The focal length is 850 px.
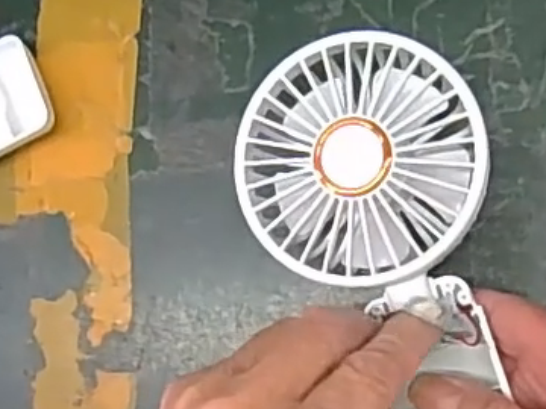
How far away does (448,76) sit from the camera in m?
0.29

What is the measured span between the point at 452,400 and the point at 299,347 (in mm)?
65

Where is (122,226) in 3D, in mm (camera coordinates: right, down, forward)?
(-63, 9, 356)

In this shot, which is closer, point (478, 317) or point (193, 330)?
point (478, 317)

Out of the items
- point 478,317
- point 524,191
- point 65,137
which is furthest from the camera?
point 65,137

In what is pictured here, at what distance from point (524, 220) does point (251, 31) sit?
13.4 centimetres

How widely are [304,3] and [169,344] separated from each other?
149mm

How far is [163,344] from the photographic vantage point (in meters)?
0.35

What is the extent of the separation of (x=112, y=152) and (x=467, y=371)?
0.554ft

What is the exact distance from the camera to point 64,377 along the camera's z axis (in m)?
0.35

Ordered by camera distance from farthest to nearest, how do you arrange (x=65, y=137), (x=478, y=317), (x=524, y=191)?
(x=65, y=137)
(x=524, y=191)
(x=478, y=317)

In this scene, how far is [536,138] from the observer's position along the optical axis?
328 millimetres

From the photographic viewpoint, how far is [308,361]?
255 mm

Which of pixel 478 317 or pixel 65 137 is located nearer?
pixel 478 317

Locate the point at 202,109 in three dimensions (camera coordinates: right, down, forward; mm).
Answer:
(-29, -39, 356)

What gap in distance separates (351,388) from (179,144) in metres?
0.15

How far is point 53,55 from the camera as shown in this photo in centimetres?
36.9

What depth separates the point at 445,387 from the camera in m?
0.29

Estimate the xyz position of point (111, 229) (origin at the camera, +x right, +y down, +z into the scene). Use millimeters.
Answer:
(-67, 11, 356)

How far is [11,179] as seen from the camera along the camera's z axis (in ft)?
1.20

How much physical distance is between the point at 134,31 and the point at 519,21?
0.513ft

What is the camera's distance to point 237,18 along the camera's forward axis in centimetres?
35.7

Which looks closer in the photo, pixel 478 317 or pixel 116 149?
pixel 478 317
